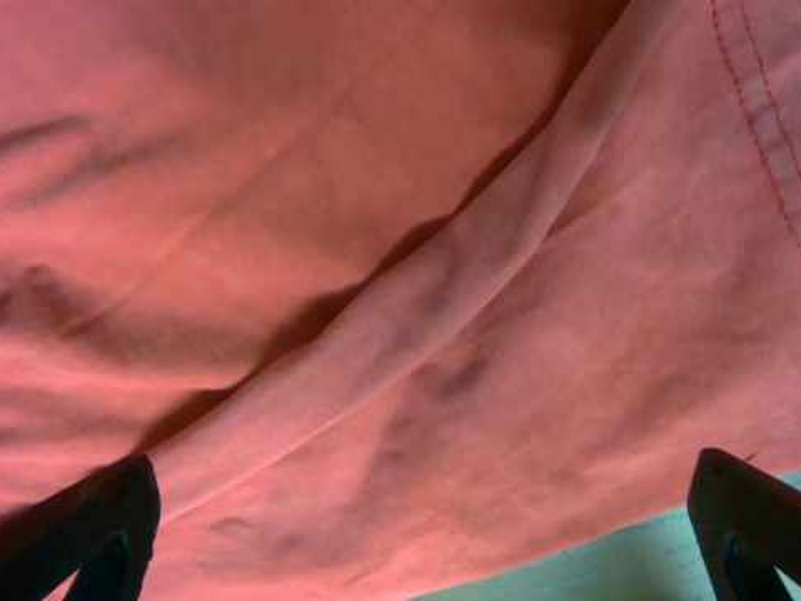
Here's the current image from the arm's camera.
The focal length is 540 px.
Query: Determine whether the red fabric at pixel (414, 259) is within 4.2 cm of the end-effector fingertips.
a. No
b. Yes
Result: a
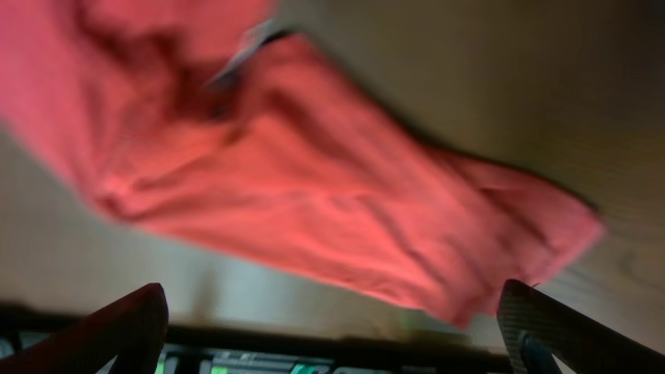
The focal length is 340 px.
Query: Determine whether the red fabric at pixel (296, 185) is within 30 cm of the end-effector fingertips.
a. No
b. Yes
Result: b
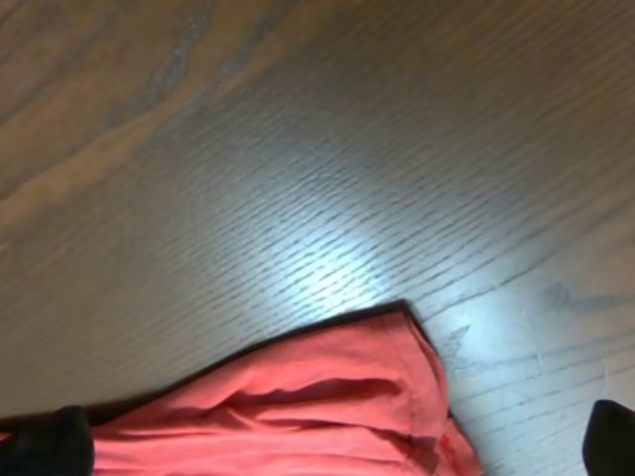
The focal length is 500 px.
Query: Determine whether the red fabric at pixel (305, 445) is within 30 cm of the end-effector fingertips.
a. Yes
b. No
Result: a
